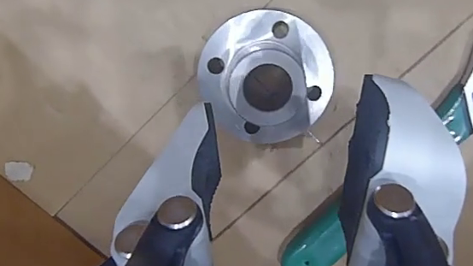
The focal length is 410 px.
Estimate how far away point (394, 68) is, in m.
0.18
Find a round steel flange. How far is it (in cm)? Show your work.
Position in the image: (265, 67)
Endpoints: (209, 38), (321, 113)
Apparent span = √((321 - 209)² + (113 - 38)²) = 135 px
Real span ≈ 5.6 cm
Distance = focal length · real span / apparent span = 410 · 5.6 / 135 = 17.0 cm
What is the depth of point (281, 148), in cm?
18.4
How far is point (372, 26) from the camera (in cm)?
17.2
